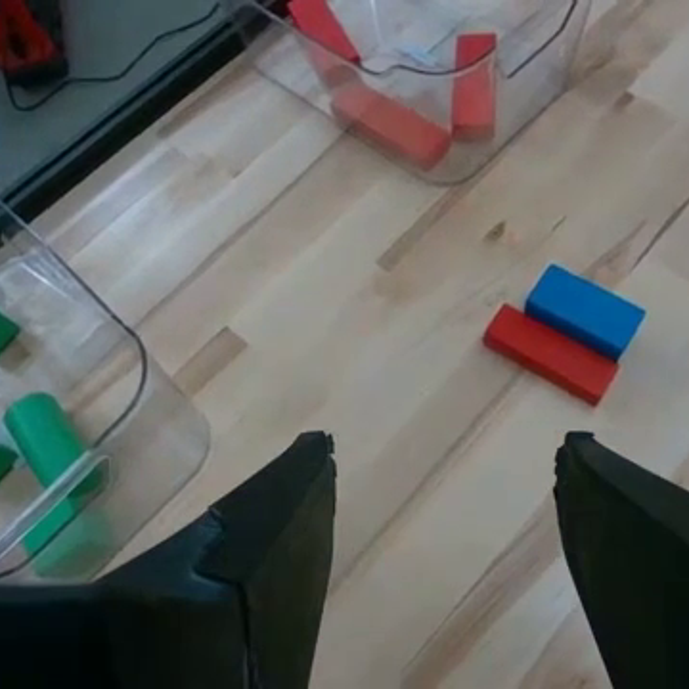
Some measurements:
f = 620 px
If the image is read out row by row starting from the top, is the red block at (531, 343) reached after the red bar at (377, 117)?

yes

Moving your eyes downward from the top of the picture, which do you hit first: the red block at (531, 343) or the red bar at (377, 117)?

the red bar

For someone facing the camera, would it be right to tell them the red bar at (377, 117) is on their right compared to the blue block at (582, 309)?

yes

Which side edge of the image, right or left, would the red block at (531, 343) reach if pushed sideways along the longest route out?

left

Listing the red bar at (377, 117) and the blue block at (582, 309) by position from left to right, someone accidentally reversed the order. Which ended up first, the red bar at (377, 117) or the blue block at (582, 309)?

the blue block

